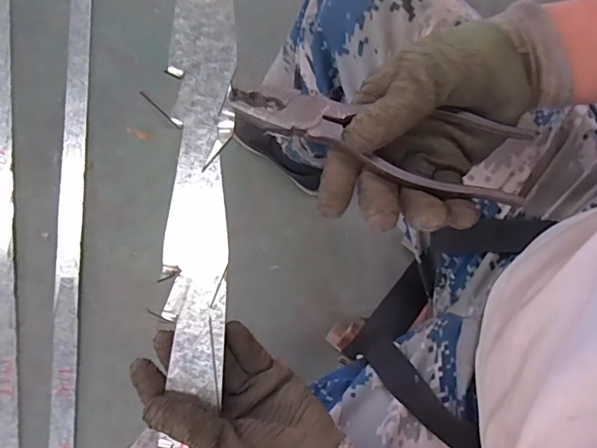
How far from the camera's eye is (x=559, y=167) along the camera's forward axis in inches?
17.07

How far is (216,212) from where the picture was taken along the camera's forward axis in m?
0.33

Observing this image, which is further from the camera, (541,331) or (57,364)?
(57,364)

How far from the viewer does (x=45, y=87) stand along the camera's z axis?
3.029ft

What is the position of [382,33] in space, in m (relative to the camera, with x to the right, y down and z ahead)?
(0.077, -0.174, 0.432)

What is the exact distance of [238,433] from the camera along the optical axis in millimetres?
333

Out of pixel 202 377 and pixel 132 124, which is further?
pixel 132 124

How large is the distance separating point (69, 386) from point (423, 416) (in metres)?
0.68

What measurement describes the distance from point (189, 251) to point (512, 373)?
9.10 inches

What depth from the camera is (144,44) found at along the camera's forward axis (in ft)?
3.09

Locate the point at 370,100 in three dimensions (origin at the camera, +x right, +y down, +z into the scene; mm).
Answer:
(47, -81, 310)

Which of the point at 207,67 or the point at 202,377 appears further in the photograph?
the point at 202,377

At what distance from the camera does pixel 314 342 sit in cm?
84.7

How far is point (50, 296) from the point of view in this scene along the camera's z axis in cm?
85.2

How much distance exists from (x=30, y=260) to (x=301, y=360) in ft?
1.73

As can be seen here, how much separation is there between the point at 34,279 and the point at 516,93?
85.4 centimetres

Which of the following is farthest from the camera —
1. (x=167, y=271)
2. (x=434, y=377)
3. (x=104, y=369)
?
(x=104, y=369)

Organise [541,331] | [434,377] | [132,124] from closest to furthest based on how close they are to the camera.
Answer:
[541,331]
[434,377]
[132,124]

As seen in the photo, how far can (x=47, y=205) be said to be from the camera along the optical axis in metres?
0.88

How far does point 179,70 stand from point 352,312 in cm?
65.0

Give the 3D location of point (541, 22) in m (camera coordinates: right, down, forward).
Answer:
(0.155, -0.128, 0.302)

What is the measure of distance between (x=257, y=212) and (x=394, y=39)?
0.51 m

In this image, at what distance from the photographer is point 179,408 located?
330 mm
